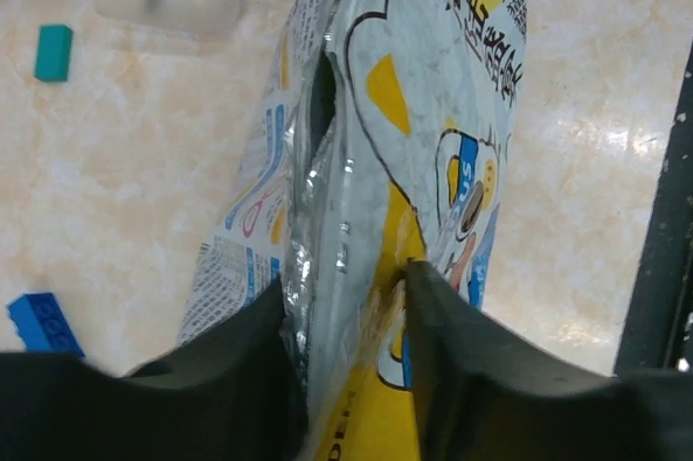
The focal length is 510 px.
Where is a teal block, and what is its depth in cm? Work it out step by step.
Position in the image: (56, 33)
Edges: (49, 82), (57, 24)
Apparent size = sqrt((57 - 49)^2 + (82 - 24)^2) = 59 px
Real size: about 5.3 cm
Depth = focal length * real size / apparent size = 510 * 5.3 / 59 = 45.8 cm
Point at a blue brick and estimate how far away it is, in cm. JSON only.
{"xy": [35, 313], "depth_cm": 40.3}
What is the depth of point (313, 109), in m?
0.116
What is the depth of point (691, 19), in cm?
38.6
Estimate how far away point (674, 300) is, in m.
0.367
